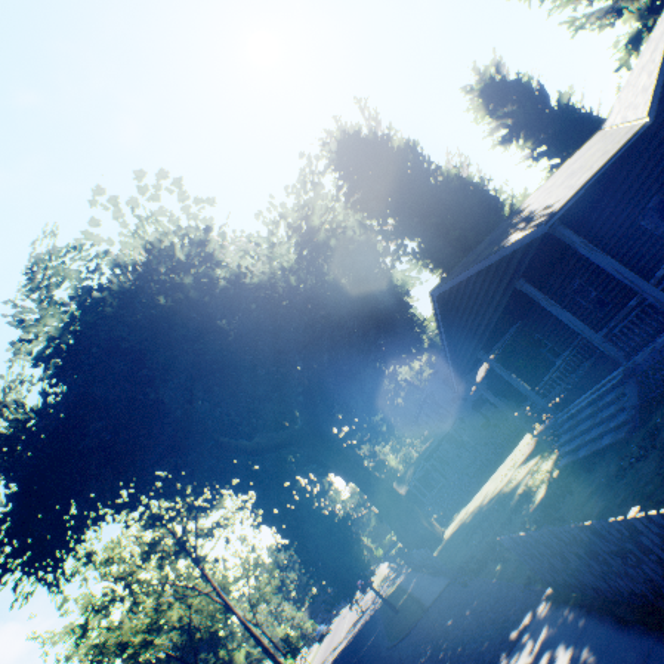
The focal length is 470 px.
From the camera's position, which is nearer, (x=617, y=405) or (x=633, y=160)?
(x=617, y=405)

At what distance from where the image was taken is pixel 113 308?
26305mm

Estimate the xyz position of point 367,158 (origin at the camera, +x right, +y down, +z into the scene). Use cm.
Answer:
(216, -1018, 2741)

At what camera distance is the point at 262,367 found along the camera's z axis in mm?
25995

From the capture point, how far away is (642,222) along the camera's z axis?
1360 cm

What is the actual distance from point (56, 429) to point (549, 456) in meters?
29.1

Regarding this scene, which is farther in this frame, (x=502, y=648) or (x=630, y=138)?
(x=630, y=138)

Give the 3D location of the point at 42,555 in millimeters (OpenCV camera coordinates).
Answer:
(-14465, 11249, 26243)

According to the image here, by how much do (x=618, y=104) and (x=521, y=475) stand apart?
1568cm

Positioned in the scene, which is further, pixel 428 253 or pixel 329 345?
pixel 329 345

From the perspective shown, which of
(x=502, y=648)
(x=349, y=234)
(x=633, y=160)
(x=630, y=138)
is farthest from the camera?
(x=349, y=234)

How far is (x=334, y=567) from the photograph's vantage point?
22.8 meters

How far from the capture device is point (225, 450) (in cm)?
3042

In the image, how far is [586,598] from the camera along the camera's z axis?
6.65 metres

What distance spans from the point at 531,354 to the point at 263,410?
555 inches

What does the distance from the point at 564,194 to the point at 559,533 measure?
311 inches

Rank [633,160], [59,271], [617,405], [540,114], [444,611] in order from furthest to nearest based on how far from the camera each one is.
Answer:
[59,271] > [540,114] > [444,611] > [633,160] > [617,405]

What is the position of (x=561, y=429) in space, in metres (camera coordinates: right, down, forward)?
(7.53, 3.19, 14.82)

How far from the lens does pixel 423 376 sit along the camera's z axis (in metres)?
74.4

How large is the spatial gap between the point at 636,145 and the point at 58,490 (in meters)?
31.0

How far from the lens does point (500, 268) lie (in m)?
12.4

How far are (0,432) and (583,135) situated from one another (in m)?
37.0

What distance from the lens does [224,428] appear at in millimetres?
35859
